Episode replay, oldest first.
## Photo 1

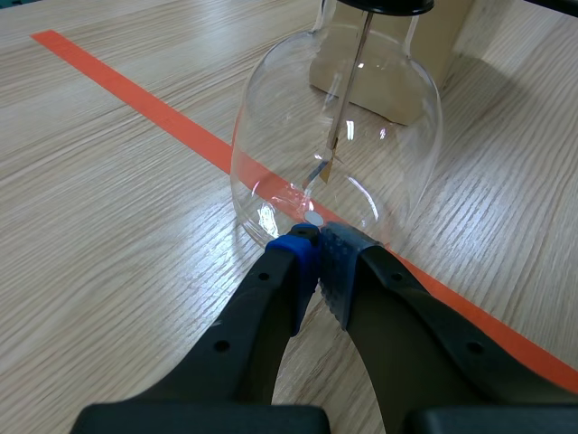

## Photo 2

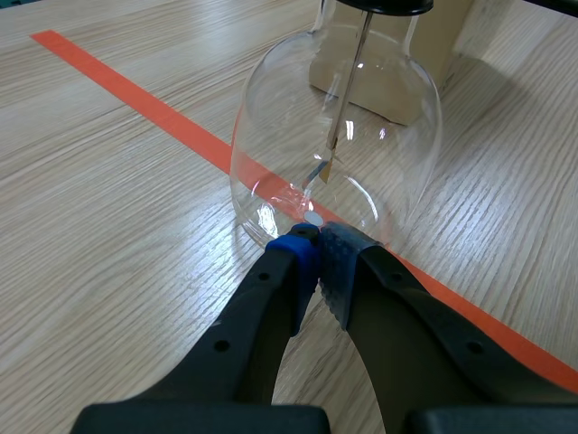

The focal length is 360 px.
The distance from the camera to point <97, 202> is 0.195m.
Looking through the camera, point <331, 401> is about 0.144m away.
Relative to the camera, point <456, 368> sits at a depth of 0.063m.
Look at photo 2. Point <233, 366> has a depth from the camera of 0.062m.
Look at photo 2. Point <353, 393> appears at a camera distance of 0.147m.
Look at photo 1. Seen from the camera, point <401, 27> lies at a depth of 0.116m.
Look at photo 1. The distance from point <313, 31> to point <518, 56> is 0.359m.
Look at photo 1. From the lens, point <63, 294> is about 0.161m away.
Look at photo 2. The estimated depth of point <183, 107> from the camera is 0.257m.
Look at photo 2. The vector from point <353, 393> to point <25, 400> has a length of 0.128m.
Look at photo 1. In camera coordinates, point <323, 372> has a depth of 0.151m.
